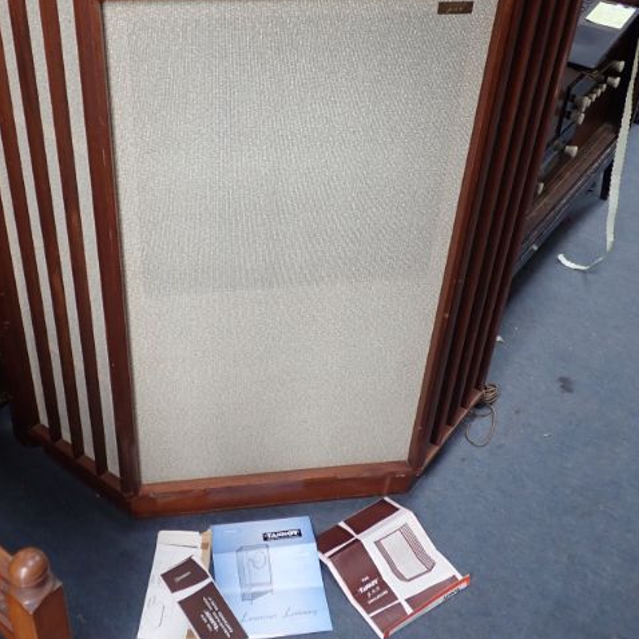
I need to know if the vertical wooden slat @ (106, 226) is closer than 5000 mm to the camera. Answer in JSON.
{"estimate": true}
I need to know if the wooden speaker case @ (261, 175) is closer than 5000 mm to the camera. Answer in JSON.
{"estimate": true}
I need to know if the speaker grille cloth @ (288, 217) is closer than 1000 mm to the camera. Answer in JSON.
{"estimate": false}
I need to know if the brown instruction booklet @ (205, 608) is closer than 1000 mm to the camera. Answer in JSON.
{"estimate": false}
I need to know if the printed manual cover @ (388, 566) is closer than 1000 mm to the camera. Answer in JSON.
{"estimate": false}
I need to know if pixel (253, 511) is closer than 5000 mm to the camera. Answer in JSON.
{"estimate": true}
